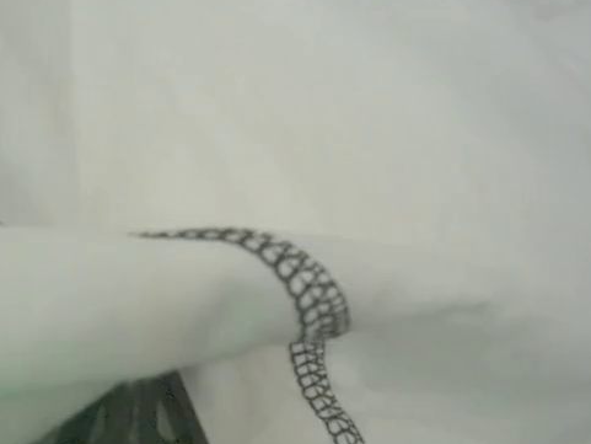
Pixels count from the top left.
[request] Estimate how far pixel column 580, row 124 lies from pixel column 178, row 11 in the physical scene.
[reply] 6 inches
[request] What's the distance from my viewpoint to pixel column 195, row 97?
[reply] 5 inches
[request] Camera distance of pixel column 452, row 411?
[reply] 6 inches
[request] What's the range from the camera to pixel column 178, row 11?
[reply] 5 inches
